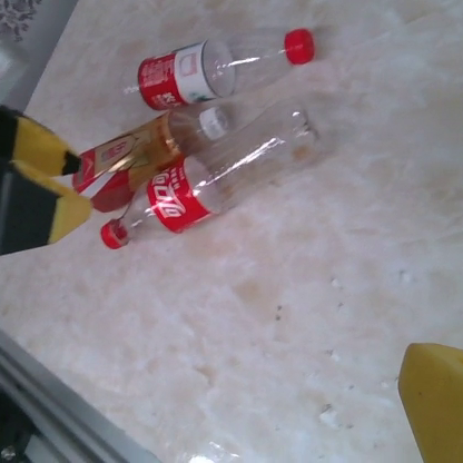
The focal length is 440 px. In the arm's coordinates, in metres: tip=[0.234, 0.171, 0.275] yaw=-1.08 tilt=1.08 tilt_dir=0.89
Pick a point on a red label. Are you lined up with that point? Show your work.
Red label: at (177, 207)
Spot straight below the gripper: (421, 410)
Error right in the picture ≈ -0.154 m
Error up in the picture ≈ 0.173 m
Picture right, in the arm's axes = (cos(yaw), sin(yaw)) = (cos(-1.08), sin(-1.08)) = (0.471, -0.882)
Picture up, in the arm's axes = (-sin(yaw), cos(yaw)) = (0.882, 0.471)
Move = error right × picture right + error up × picture up = -0.154 × (0.471, -0.882) + 0.173 × (0.882, 0.471) = (0.080, 0.217) m
Target = tip + move = (0.234, 0.171) + (0.080, 0.217) = (0.314, 0.388) m
Length of the move = √(0.080² + 0.217²) = 0.231 m
Lined up (within 0.02 m)? 0.231 ≥ 0.02, so no
